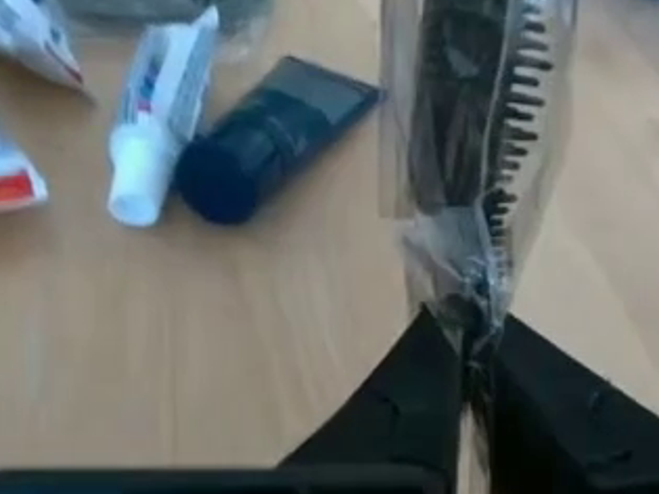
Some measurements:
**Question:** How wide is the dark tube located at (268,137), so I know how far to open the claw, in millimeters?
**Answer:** ~30 millimeters.

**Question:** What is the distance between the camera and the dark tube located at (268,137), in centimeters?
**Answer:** ~21.7 centimeters.

